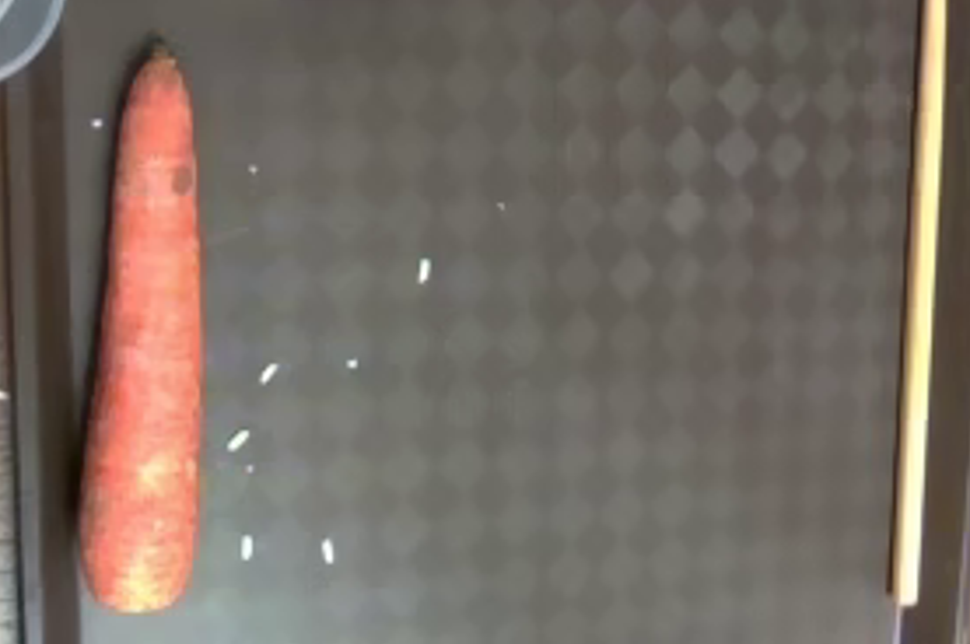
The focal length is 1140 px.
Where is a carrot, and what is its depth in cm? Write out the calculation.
Pixel: (145, 428)
Endpoints: (136, 611), (157, 48)
Span in pixels = √((157 - 136)² + (611 - 48)²) = 563 px
True span ≈ 14.0 cm
Distance = focal length × true span / span in pixels = 1140 × 14.0 / 563 = 28.3 cm
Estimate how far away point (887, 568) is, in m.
0.38
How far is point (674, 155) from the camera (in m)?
0.34
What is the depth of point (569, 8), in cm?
31.9
